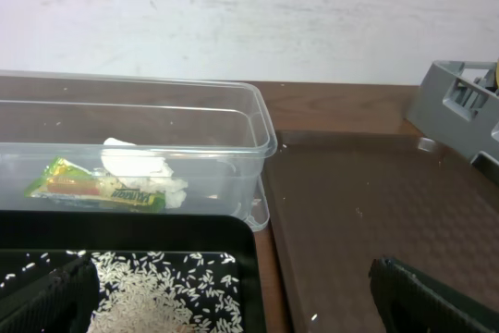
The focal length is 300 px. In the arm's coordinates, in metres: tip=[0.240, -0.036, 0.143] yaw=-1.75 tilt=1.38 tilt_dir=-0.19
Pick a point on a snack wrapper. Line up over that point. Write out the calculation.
Snack wrapper: at (79, 188)
Going straight down, the gripper lands: below the image
Offset right in the image ≈ -0.121 m
Offset up in the image ≈ 0.135 m
Image right, in the arm's axes = (cos(yaw), sin(yaw)) = (cos(-1.75), sin(-1.75)) = (-0.178, -0.984)
Image up, in the arm's axes = (-sin(yaw), cos(yaw)) = (0.984, -0.178)
Move = offset right · image right + offset up · image up = -0.121 · (-0.178, -0.984) + 0.135 · (0.984, -0.178) = (0.154, 0.095) m
New position = tip + move = (0.240, -0.036) + (0.154, 0.095) = (0.394, 0.059) m
Length of the move = √(0.154² + 0.095²) = 0.181 m
Lined up before the move (within 0.02 m)? 0.181 ≥ 0.02, so no
